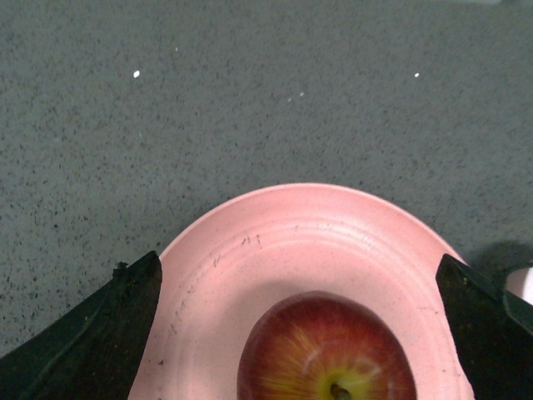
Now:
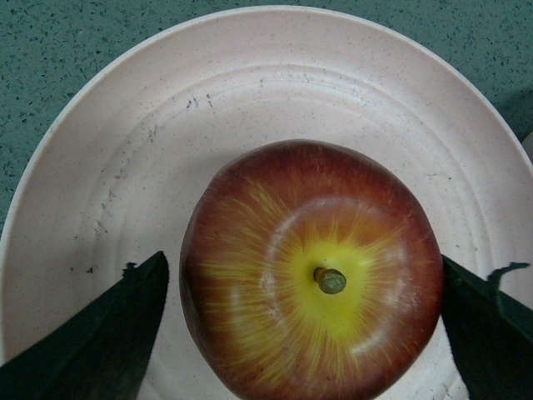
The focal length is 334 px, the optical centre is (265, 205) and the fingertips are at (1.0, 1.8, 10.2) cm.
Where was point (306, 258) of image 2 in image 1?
[327, 379]
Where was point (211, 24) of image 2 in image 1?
[267, 193]
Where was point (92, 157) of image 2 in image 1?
[175, 277]
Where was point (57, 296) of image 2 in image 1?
[138, 382]
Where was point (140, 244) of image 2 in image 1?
[198, 345]
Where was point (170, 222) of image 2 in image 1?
[222, 329]
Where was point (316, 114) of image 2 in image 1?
[334, 254]
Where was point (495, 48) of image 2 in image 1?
[472, 209]
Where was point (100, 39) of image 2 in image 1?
[185, 188]
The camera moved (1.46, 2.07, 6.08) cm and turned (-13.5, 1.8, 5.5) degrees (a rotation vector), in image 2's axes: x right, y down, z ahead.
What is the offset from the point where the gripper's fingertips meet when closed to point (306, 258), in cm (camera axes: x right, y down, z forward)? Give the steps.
Same point in image 1: (327, 379)
Lens distortion: small, but the parallax is too slight for a reliable depth
Depth by eye ≈ 8.0 cm
Right of the camera = (x - centre x) · depth / focal length = (306 - 265) · 8.0 / 334 = 1.0 cm
Down from the camera = (y - centre y) · depth / focal length = (258 - 205) · 8.0 / 334 = 1.3 cm
Offset = (right, down, depth) - fingertips = (1.0, 1.3, 8.0) - (1.0, 1.8, 10.2) = (0.0, -0.5, -2.2) cm
Between the fingers? maybe
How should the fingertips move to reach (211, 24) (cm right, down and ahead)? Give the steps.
Same point in image 1: (267, 193)
Lens distortion: small
Without the rotation = (267, 193) rotated by (13.5, -1.8, -5.5) degrees = (251, 112)
Shift in y = 112 - 24 = 88 px
Pixels from centre = 112 - 205 = -93 px
Depth = (focal length · move down - pixels from centre · move ahead) / shift = (334 · 2.07 - (-93) · 6.08) / 88 = (691.38 - (-565.44)) / 88 = 1256.82 / 88 = 14.3 cm
Right of the camera = (x - centre x) · depth / focal length = (211 - 265) · 14.3 / 334 = -2.3 cm
Down from the camera = (y - centre y) · depth / focal length = (24 - 205) · 14.3 / 334 = -7.7 cm
Offset = (right, down, depth) - fingertips = (-2.3, -7.7, 14.3) - (1.0, 1.8, 10.2) = (-3.3, -9.5, 4.1) cm
Between the fingers? no
